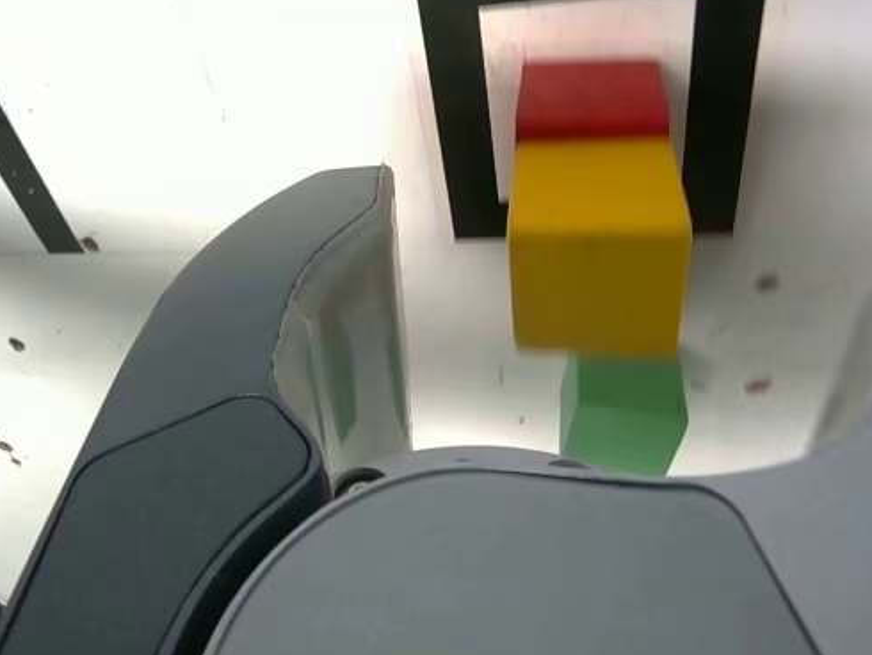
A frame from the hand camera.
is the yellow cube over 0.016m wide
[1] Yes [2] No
1
